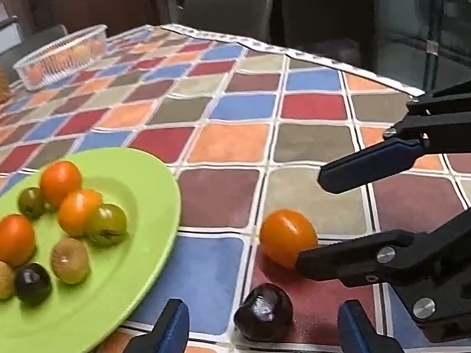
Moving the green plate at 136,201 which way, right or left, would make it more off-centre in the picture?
Left.
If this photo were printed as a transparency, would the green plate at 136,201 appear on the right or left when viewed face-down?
Right.
